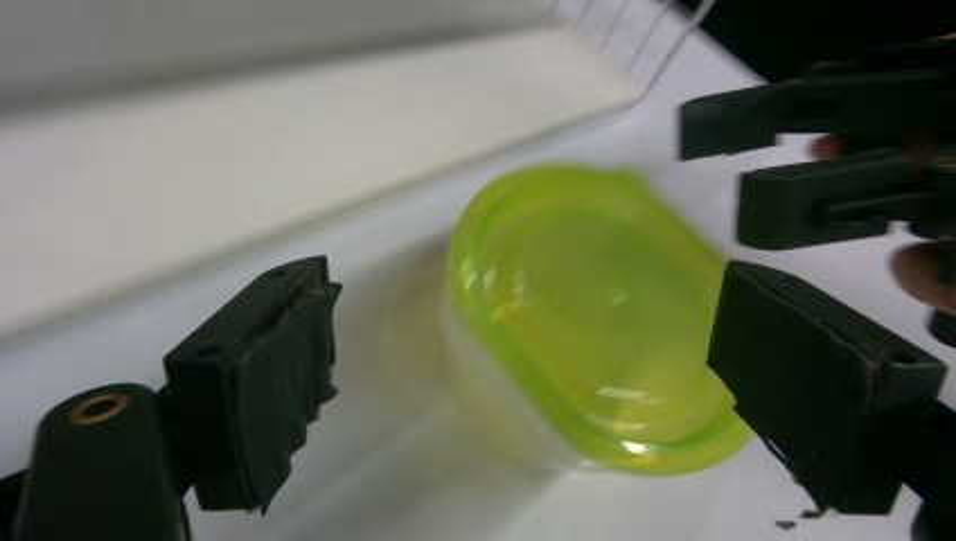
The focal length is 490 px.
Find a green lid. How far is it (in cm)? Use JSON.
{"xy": [585, 273], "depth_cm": 15.8}
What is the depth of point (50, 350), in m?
0.14
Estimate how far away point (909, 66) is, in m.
0.18
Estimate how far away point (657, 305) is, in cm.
15.9
